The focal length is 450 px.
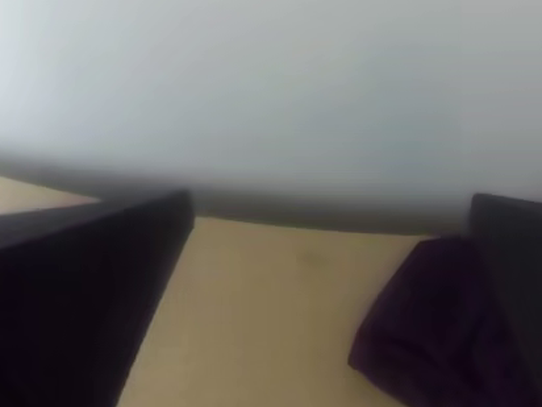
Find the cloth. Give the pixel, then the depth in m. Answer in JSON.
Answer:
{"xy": [426, 347], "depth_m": 0.341}

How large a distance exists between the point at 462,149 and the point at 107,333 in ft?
1.744

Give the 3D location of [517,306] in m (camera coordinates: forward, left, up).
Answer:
(0.085, -0.051, -0.025)

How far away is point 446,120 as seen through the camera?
502 mm

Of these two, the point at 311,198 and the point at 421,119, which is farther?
the point at 311,198

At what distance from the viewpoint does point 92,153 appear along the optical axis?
65.4cm

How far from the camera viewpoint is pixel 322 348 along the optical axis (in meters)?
0.403

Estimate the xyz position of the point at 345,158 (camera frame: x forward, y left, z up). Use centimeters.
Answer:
(56.9, -9.4, 5.6)

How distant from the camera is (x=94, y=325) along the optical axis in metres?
0.076

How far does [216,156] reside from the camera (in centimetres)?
60.6

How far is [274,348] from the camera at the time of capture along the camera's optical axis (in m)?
0.406

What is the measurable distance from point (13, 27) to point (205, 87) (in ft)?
0.971

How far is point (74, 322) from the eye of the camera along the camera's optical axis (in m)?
0.071

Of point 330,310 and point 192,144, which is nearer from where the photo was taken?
point 330,310

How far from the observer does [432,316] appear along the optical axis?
14.04 inches

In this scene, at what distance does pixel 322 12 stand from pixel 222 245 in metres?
0.270

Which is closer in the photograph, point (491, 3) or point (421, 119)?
point (491, 3)

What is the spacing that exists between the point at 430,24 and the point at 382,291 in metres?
0.274
